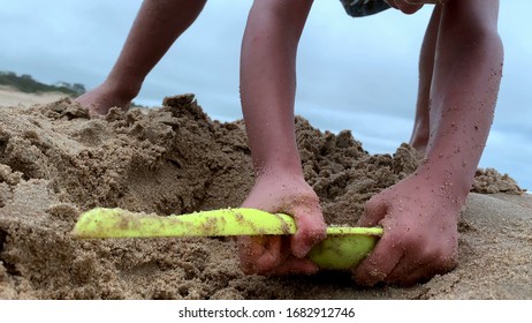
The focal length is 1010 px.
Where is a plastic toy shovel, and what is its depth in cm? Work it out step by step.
Pixel: (227, 226)
Endpoints: (80, 217), (374, 242)
Size in pixels = sqrt((374 - 80)^2 + (242 - 217)^2) = 295 px
True size ≈ 24.0 cm
Depth = focal length * true size / size in pixels = 1010 * 24.0 / 295 = 82.2 cm
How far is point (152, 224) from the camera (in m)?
0.751
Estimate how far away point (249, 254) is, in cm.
90.9
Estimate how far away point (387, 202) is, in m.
0.985
